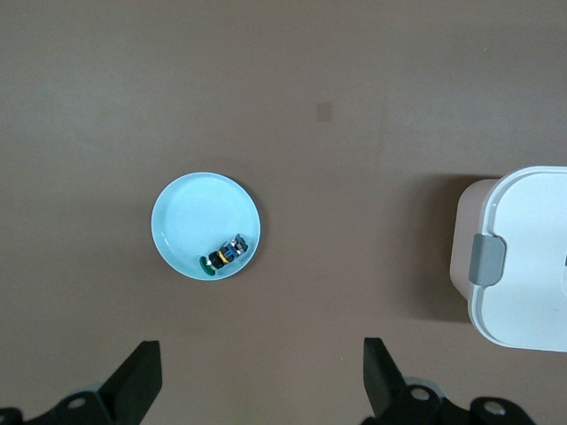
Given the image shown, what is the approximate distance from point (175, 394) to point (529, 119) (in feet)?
2.596

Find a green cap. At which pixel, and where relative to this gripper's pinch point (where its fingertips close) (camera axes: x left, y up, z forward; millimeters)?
(226, 253), offset (90, 0, 410)

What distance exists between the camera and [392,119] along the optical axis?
557 mm

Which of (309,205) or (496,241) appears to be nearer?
(496,241)

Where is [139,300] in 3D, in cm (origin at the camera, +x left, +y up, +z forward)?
(27.1, -15.5, 63.0)

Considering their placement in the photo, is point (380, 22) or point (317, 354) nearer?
point (380, 22)

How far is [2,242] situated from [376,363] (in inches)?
29.40

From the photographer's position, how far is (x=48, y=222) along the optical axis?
0.615 metres

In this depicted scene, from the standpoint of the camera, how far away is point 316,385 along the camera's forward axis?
640 millimetres

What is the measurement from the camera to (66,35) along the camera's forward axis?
56.2 cm

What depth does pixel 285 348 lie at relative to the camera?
0.630m

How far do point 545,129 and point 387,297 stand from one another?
373 millimetres

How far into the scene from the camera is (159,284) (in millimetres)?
623

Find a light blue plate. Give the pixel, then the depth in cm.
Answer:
(190, 222), 60.0 cm

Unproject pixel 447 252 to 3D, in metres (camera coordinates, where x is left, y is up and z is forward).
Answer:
(-0.277, -0.063, 0.587)

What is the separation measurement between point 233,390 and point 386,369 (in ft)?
2.010

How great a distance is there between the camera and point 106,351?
0.651m

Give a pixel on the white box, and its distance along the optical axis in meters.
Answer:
[532,257], 0.427 meters

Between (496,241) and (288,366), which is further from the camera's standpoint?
(288,366)

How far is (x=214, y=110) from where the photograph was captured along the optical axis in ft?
1.866
